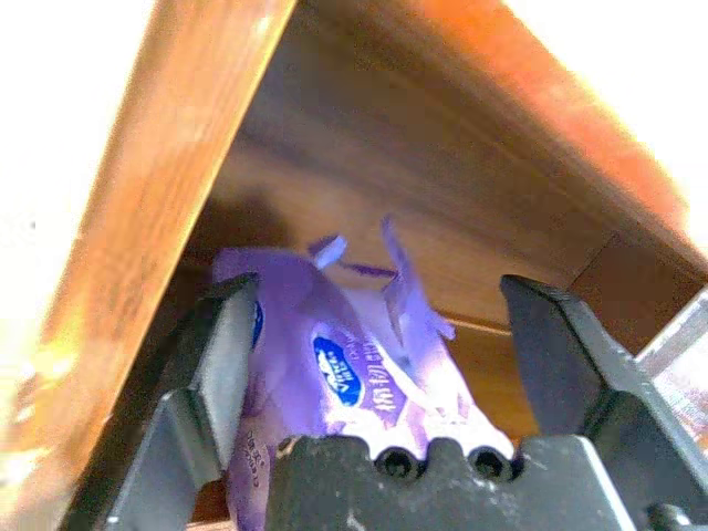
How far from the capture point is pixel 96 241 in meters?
0.069

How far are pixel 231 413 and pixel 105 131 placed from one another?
0.056 m

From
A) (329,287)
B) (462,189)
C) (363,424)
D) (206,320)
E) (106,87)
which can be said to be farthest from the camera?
(462,189)

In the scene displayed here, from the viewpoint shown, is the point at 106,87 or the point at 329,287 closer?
the point at 106,87

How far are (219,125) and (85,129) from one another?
19mm

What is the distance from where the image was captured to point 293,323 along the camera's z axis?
141 mm

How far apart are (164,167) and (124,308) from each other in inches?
1.00

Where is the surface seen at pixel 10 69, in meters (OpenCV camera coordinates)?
(-0.048, -0.028, 0.060)

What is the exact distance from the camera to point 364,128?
24.9cm

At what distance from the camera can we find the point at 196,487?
8.0 centimetres

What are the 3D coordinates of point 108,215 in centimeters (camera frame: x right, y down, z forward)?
(-3.9, -0.8, 6.8)

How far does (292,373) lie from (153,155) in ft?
0.255

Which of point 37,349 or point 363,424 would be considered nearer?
point 37,349

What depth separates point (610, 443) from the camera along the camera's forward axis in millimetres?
74

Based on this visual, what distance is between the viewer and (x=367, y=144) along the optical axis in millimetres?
256

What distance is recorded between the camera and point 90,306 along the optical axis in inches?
2.82

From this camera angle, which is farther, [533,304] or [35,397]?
[533,304]

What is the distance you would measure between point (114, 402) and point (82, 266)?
27mm

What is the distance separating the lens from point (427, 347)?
148mm

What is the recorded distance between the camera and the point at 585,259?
16.09 inches

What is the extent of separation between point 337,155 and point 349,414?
172 mm

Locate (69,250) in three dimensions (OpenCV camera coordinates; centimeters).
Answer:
(-4.5, -0.3, 6.7)

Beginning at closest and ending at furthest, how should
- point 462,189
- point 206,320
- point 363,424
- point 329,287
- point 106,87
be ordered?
point 106,87 → point 206,320 → point 363,424 → point 329,287 → point 462,189
